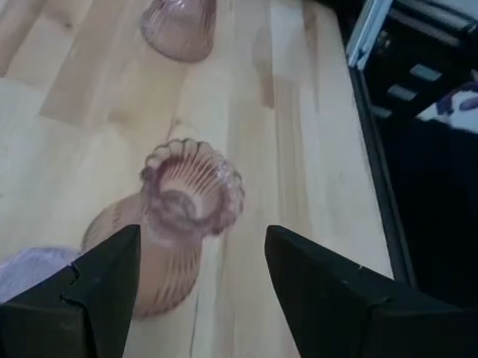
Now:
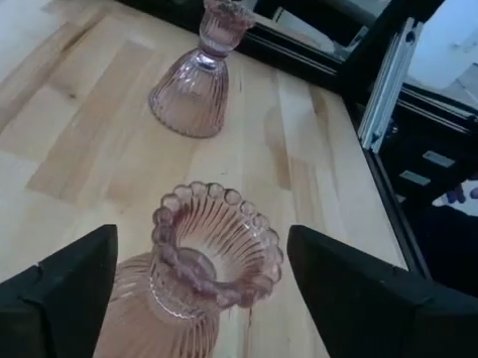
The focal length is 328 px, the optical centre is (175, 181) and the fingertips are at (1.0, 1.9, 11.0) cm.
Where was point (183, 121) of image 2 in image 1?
[173, 46]
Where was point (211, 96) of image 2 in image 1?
[199, 18]
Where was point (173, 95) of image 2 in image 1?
[164, 19]
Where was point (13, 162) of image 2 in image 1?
[24, 92]
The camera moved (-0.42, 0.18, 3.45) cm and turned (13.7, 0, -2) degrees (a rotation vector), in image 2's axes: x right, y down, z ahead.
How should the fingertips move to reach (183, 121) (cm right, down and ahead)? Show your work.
Same point in image 1: (173, 46)
Lens distortion: small, but the point shifts too little to triangulate reliably
Depth by eye ~ 26.2 cm
Right of the camera = (x - centre x) * depth / focal length = (183 - 175) * 26.2 / 328 = 0.6 cm
Down from the camera = (y - centre y) * depth / focal length = (121 - 181) * 26.2 / 328 = -4.8 cm
From the fingertips = (right, down, depth) - fingertips = (0.6, -4.8, 26.2) - (1.0, 1.9, 11.0) = (-0.4, -6.7, 15.2) cm
Between the fingers? no
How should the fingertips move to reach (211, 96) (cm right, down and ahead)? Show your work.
Same point in image 1: (199, 18)
Lens distortion: small, but the point shifts too little to triangulate reliably
Depth by eye ~ 25.8 cm
Right of the camera = (x - centre x) * depth / focal length = (211 - 175) * 25.8 / 328 = 2.8 cm
Down from the camera = (y - centre y) * depth / focal length = (96 - 181) * 25.8 / 328 = -6.7 cm
From the fingertips = (right, down, depth) - fingertips = (2.8, -6.7, 25.8) - (1.0, 1.9, 11.0) = (1.8, -8.6, 14.8) cm
Between the fingers? no
